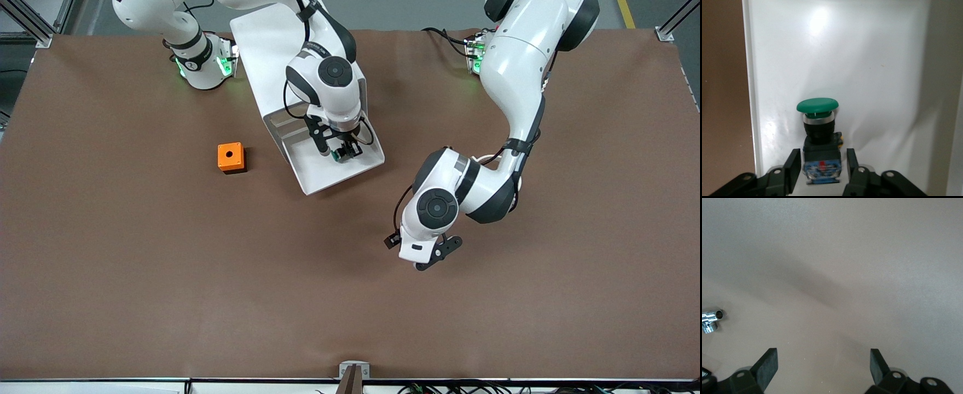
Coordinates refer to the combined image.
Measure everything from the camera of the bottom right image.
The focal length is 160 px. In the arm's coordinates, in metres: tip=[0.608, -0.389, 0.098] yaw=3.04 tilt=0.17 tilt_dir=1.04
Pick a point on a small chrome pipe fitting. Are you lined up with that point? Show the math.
Small chrome pipe fitting: pixel (711, 320)
Going straight down, the gripper lands at: (831, 320)
Error right in the picture ≈ -0.201 m
Error up in the picture ≈ 0.004 m
Picture right, in the arm's axes = (cos(yaw), sin(yaw)) = (cos(3.04), sin(3.04)) = (-0.995, 0.101)
Picture up, in the arm's axes = (-sin(yaw), cos(yaw)) = (-0.101, -0.995)
Move = error right · picture right + error up · picture up = -0.201 · (-0.995, 0.101) + 0.004 · (-0.101, -0.995) = (0.200, -0.024) m
Goal = tip + move = (0.608, -0.389) + (0.200, -0.024) = (0.808, -0.413) m
Length of the move = √(0.200² + (-0.024)²) = 0.201 m
Lined up (within 0.02 m)? 0.201 ≥ 0.02, so no
